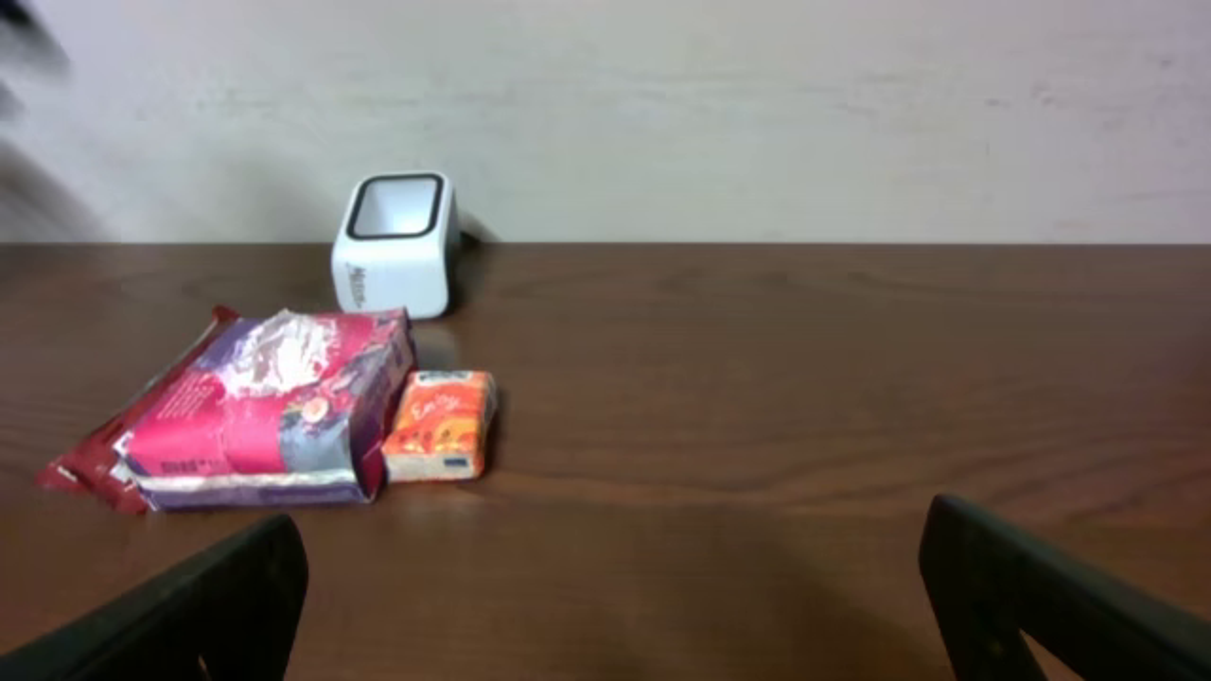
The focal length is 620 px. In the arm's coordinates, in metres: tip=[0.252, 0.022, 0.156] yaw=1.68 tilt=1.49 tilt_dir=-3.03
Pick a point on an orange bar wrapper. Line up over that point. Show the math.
Orange bar wrapper: at (447, 405)
Where the gripper would land: below the picture
Gap right in the picture ≈ -0.092 m
Gap up in the picture ≈ 0.215 m
Picture right, in the arm's axes = (cos(yaw), sin(yaw)) = (cos(1.68), sin(1.68)) = (-0.109, 0.994)
Picture up, in the arm's axes = (-sin(yaw), cos(yaw)) = (-0.994, -0.109)
Move = gap right · picture right + gap up · picture up = -0.092 · (-0.109, 0.994) + 0.215 · (-0.994, -0.109) = (-0.204, -0.115) m
New position = tip + move = (0.252, 0.022) + (-0.204, -0.115) = (0.048, -0.093) m
Distance to move = √((-0.204)² + (-0.115)²) = 0.234 m
Already lined up (within 0.02 m)? 0.234 ≥ 0.02, so no
